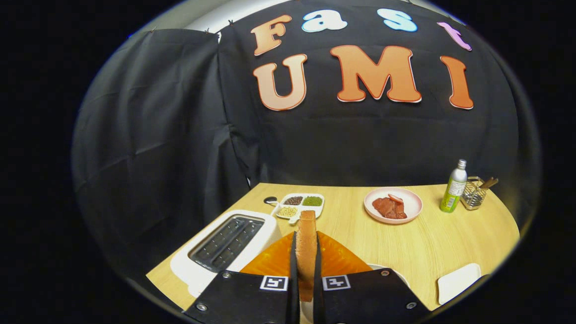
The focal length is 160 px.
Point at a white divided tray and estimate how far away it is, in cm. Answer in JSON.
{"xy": [276, 212], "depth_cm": 52.2}
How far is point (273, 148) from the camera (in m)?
0.939
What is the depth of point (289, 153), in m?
0.901
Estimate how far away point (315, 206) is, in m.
0.531
